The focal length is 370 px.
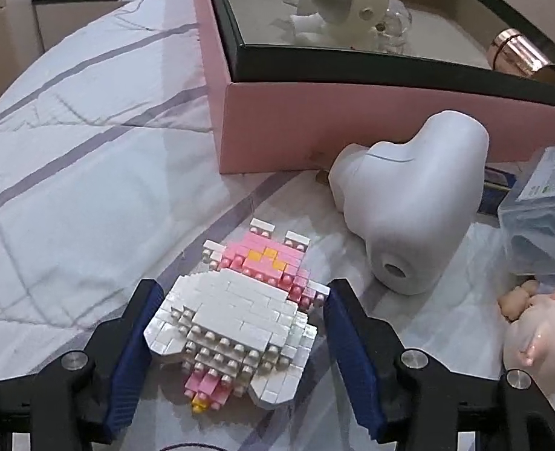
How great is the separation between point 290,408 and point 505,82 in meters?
0.17

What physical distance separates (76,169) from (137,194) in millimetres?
31

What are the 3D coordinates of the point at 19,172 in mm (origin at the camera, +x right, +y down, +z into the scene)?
(-111, -21, 131)

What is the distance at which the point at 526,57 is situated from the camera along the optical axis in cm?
22.3

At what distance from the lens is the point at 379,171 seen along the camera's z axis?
0.404 feet

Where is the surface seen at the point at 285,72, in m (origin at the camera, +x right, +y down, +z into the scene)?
(0.003, -0.053, 0.121)

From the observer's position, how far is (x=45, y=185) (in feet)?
0.43

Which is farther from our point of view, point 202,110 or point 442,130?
point 202,110

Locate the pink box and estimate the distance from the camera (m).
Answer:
[370, 121], 0.148 m

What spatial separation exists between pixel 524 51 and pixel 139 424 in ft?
1.09

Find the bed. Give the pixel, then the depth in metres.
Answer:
[55,169], 0.136 metres

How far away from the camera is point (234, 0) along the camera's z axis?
252mm

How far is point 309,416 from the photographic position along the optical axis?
10.4 centimetres

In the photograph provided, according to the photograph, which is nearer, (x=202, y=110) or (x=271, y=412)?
(x=271, y=412)

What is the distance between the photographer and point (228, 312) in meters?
0.10

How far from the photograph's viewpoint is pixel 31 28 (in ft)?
2.78

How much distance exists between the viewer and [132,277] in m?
0.12

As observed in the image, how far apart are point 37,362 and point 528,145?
268 mm
